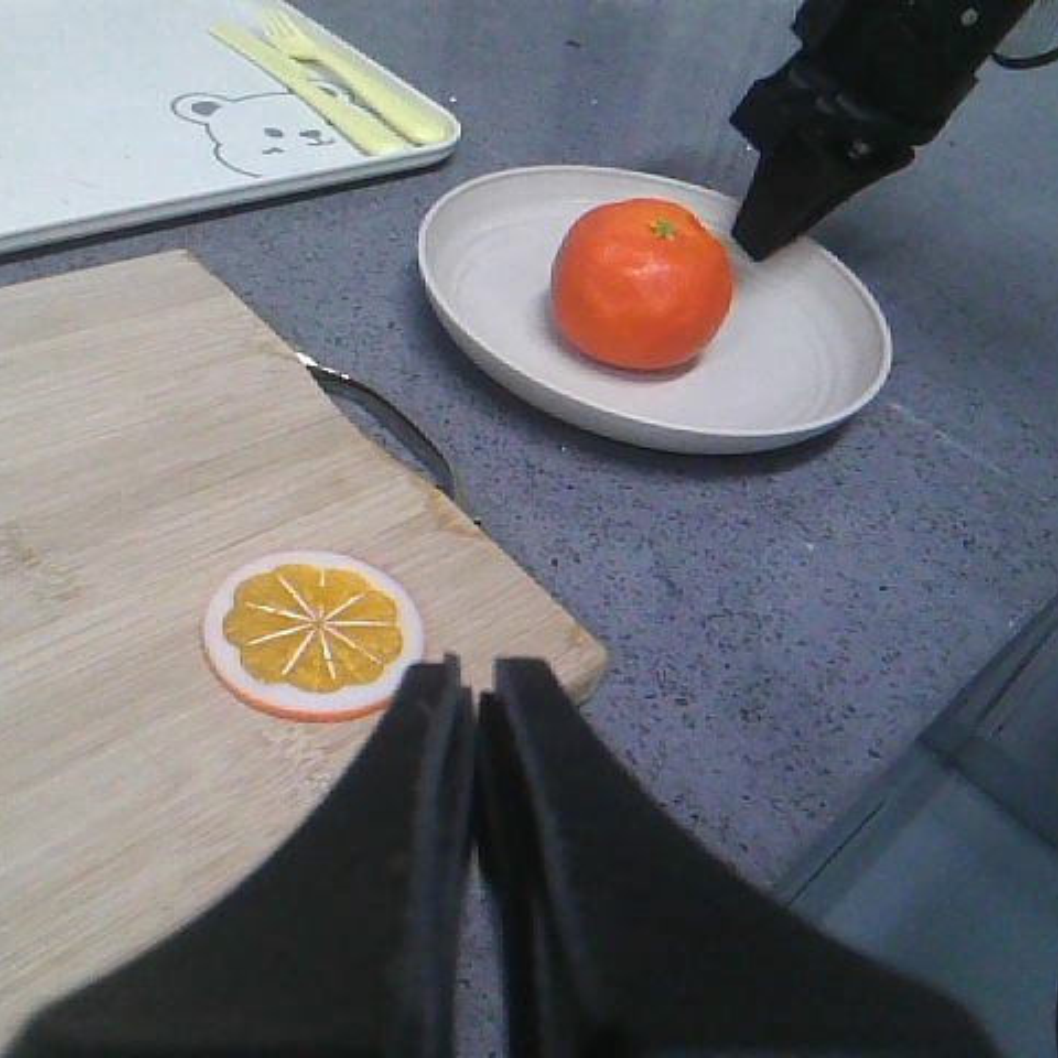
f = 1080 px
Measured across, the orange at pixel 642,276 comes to 3 in.
